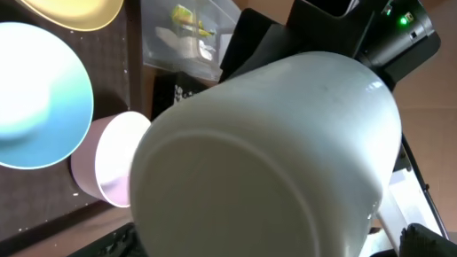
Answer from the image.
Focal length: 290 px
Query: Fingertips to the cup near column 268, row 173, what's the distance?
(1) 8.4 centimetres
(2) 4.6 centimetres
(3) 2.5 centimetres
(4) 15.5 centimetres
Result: (2)
